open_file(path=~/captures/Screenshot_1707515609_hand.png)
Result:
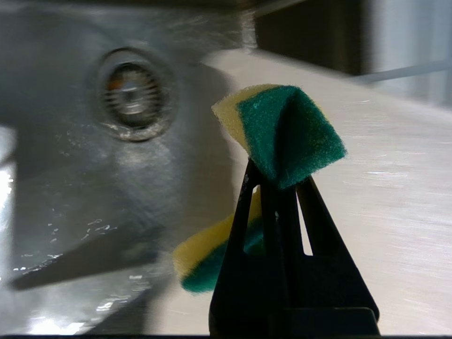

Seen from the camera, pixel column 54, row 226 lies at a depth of 15.1 inches.
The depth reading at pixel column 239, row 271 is 3.1 inches.
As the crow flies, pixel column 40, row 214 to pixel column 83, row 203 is 1.8 inches.
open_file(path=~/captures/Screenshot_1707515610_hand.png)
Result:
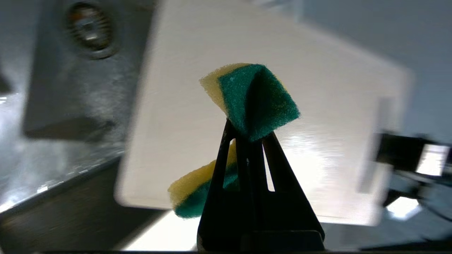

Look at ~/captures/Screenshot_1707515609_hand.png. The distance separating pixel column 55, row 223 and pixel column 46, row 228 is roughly 0.4 inches.
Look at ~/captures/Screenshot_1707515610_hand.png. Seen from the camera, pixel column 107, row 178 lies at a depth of 17.0 inches.
